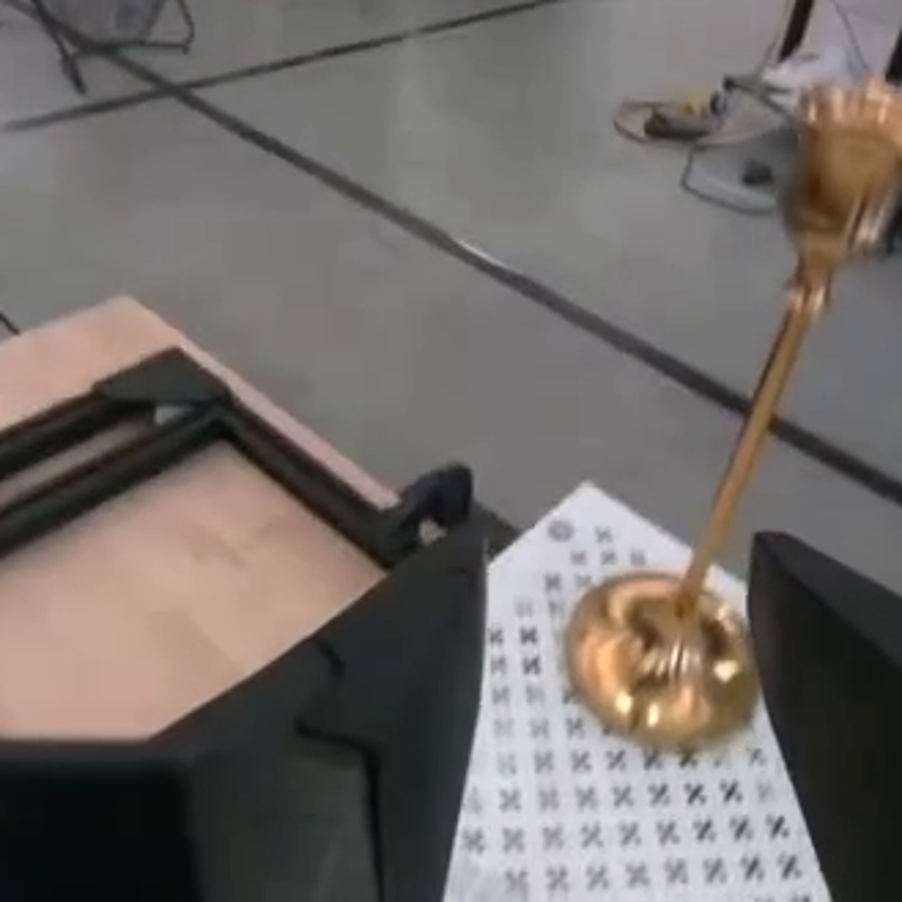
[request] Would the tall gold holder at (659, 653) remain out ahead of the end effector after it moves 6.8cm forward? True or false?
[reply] true
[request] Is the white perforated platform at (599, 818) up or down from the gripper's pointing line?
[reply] down
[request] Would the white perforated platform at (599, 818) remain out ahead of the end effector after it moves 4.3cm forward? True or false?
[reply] true
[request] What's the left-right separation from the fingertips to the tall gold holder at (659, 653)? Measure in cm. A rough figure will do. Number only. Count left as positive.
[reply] -3
